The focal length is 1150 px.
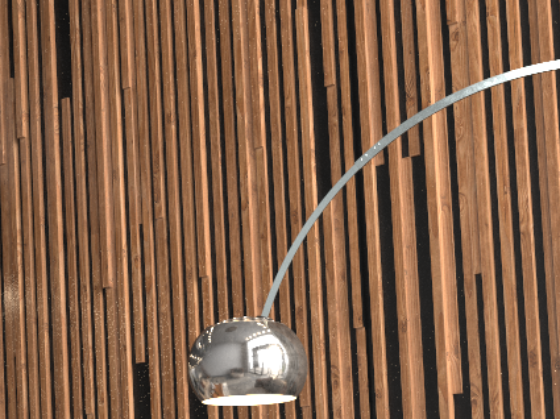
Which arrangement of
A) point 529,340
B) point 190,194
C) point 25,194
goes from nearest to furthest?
point 529,340, point 190,194, point 25,194

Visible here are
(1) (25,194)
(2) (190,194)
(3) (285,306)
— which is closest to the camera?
(3) (285,306)

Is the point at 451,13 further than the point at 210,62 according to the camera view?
No

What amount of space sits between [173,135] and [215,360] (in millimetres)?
2741

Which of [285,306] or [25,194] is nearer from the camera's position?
[285,306]

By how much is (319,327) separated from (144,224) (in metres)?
1.15

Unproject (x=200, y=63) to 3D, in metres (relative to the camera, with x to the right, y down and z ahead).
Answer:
(-0.35, -0.64, 5.56)

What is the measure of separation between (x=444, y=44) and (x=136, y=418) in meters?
2.19

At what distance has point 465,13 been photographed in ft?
15.6

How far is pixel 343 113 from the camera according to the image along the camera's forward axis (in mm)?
4994

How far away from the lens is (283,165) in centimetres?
517

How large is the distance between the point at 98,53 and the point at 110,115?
31 cm

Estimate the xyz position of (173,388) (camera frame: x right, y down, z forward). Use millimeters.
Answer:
(-495, 812, 5306)

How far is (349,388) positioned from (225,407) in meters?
0.65

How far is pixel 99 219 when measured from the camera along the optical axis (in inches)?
227

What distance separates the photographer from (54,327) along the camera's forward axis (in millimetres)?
5817

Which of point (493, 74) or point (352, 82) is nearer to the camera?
point (493, 74)

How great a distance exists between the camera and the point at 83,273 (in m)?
5.75

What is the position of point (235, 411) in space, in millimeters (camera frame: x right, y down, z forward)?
(-203, 884, 5072)

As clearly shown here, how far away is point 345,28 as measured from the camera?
507 cm

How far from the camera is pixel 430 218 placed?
4634 mm

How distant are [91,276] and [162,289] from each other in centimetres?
49

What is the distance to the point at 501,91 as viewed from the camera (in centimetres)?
458
